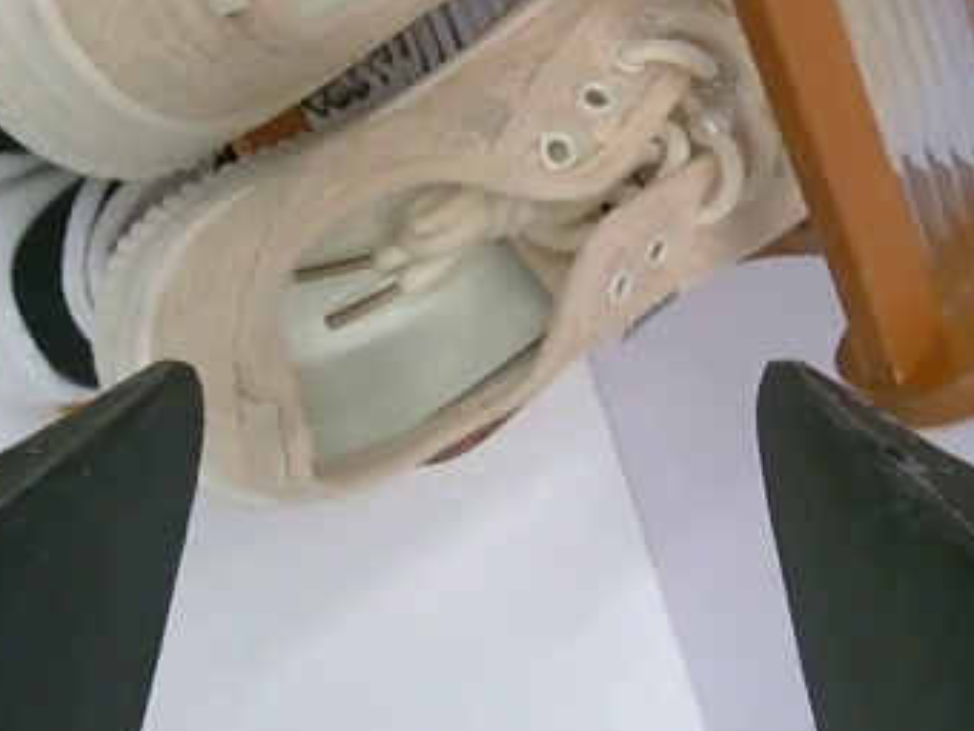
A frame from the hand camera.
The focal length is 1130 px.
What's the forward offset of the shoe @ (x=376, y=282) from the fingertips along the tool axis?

approximately 2.8 inches

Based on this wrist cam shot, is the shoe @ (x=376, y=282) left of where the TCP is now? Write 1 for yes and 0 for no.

1

